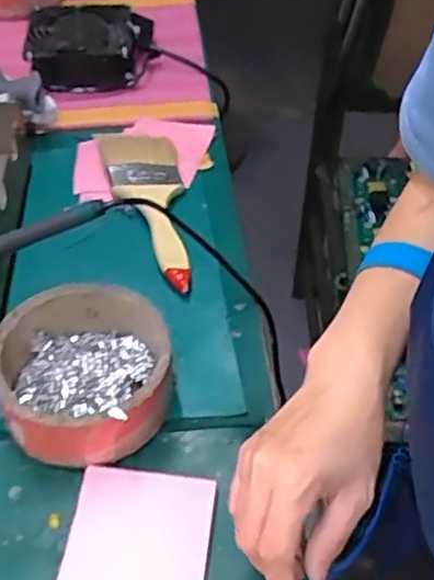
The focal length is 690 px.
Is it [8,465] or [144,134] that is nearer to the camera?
[8,465]

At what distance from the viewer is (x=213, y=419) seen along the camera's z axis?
486 millimetres

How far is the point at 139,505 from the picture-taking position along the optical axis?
0.437 m

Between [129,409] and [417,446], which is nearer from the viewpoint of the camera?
[417,446]

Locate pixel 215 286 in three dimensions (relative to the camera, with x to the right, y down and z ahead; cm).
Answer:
(-0.2, -0.3, 58.6)

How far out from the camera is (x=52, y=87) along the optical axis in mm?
738

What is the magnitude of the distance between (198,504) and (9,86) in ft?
1.520

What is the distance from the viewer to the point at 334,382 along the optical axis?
0.363 meters

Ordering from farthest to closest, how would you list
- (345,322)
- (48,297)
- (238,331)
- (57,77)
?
1. (57,77)
2. (238,331)
3. (48,297)
4. (345,322)

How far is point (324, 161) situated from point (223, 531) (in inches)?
33.37

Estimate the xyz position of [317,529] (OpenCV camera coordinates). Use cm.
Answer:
(4.9, 11.7, 34.4)

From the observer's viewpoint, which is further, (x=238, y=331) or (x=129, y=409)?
(x=238, y=331)

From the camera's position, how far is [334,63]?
3.384 ft

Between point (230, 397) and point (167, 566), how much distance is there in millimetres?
130

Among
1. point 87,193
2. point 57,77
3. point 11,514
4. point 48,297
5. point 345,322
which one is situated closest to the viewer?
point 345,322

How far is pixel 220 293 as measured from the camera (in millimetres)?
582

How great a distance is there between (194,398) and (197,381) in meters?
0.017

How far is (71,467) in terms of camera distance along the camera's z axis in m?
0.458

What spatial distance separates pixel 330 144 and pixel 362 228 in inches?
6.72

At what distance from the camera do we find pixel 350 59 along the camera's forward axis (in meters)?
0.998

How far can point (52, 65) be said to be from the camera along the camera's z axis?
0.746 m

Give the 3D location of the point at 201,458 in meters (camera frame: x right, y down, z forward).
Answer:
(-0.011, 0.115, 0.469)

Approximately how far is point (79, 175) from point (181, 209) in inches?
4.22
